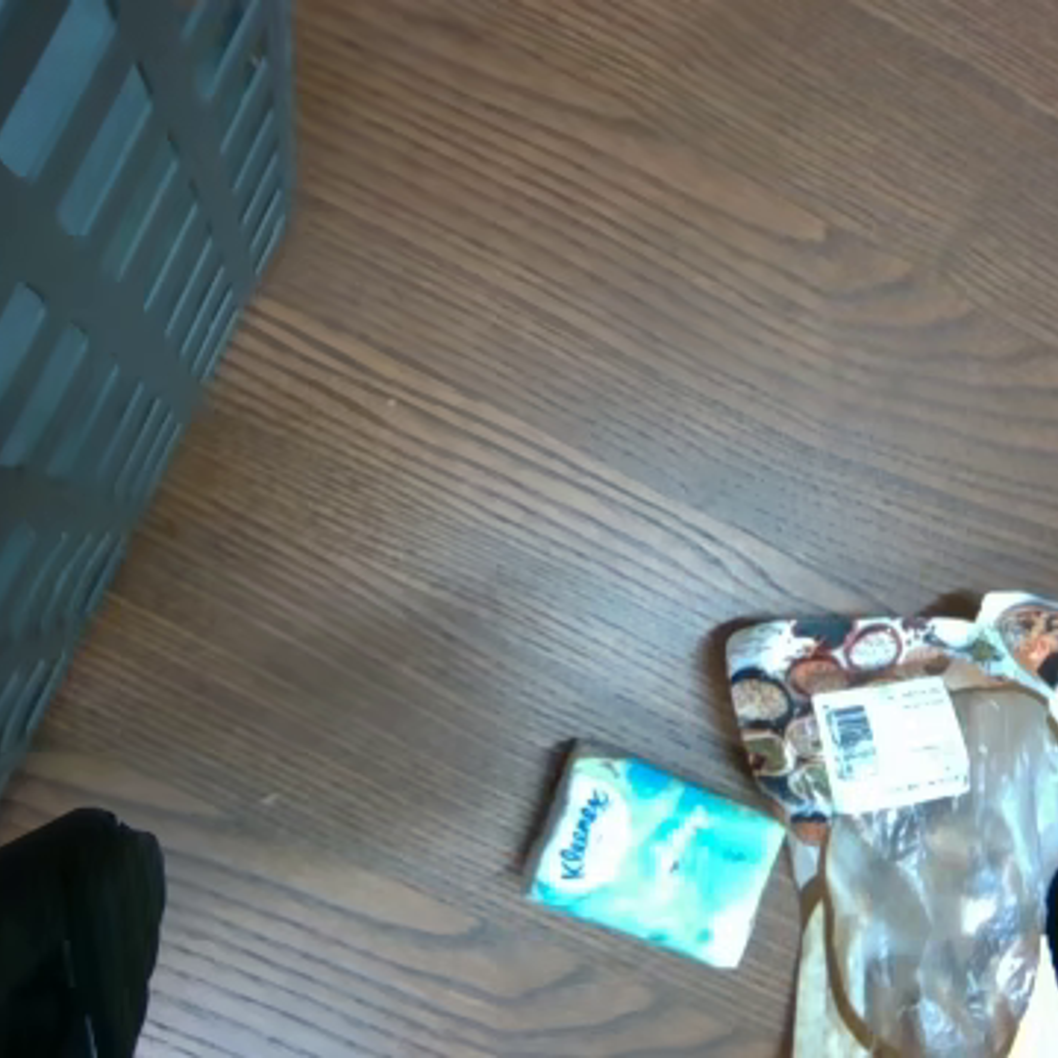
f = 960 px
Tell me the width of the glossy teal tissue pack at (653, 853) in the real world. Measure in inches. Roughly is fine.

2 inches

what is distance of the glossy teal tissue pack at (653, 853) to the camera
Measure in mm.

309 millimetres

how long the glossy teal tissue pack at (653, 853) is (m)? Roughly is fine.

0.07 metres

